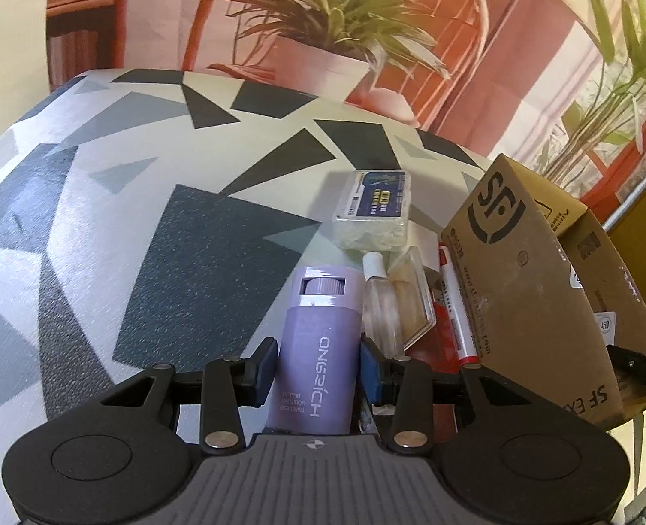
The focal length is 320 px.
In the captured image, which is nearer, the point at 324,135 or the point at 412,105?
the point at 324,135

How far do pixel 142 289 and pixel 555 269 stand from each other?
0.235 m

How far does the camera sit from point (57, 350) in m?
0.124

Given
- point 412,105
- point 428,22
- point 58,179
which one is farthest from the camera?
point 412,105

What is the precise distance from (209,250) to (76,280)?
3.55 inches

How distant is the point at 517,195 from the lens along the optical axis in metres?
0.181

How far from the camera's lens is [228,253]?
0.200m

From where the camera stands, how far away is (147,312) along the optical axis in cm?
15.8

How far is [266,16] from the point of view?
33.2cm

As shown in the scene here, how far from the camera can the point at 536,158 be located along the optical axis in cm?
47.1

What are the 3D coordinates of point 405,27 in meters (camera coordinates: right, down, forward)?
(0.112, -0.314, 0.334)

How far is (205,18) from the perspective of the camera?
0.325 m

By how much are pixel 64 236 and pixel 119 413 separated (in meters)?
0.174

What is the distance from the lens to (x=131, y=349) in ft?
0.467

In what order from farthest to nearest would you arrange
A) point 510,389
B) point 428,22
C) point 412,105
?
point 412,105
point 428,22
point 510,389

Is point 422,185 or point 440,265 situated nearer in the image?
point 440,265

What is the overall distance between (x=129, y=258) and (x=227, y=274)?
0.213 feet

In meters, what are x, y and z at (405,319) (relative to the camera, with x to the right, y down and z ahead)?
(0.048, 0.033, 0.181)

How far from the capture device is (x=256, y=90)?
1.223ft

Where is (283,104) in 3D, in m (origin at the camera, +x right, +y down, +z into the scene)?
(-0.048, -0.195, 0.363)

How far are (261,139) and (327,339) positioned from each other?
0.232m

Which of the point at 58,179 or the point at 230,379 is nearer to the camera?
the point at 230,379

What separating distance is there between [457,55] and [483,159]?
0.182 meters
